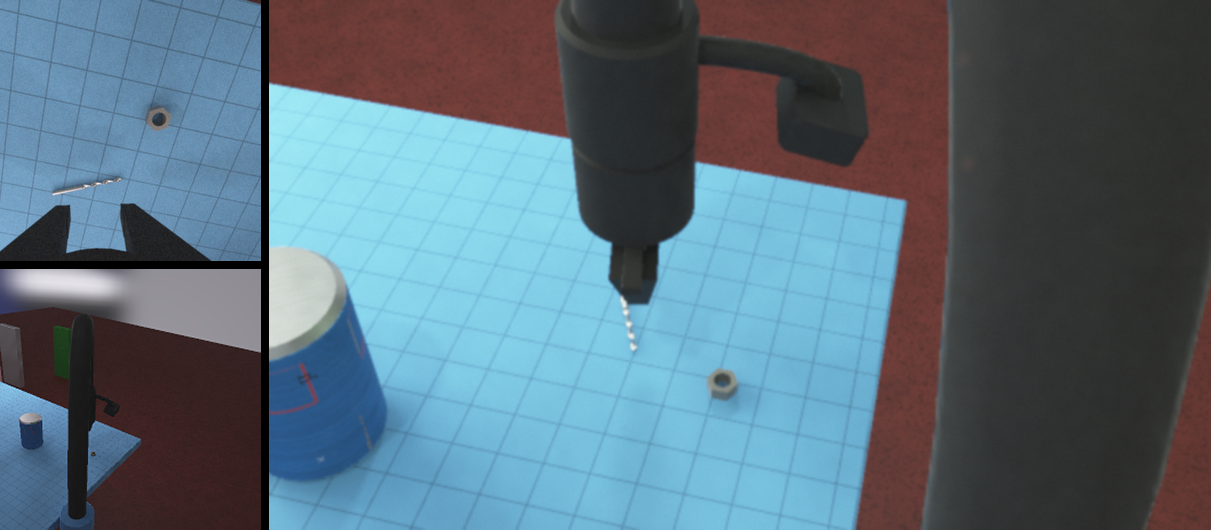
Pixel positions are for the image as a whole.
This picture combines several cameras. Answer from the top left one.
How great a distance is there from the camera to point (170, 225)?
201 mm

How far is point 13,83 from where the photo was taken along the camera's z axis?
0.15 metres

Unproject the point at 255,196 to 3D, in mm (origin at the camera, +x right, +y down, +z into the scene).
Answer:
(105, 57, 203)

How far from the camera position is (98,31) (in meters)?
0.15

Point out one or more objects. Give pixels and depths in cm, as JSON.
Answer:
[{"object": "nut", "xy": [163, 122], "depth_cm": 16.6}]

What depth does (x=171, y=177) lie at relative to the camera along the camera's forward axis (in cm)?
18.7

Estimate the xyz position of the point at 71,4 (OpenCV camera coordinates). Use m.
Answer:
(-0.039, -0.084, 0.138)

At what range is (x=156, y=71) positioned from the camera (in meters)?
0.16

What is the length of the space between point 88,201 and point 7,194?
70 mm

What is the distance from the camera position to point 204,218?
8.00 inches

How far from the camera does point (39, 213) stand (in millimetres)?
180

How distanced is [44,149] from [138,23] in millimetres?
116

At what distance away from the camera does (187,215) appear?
0.656 feet

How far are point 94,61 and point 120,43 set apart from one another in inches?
0.87
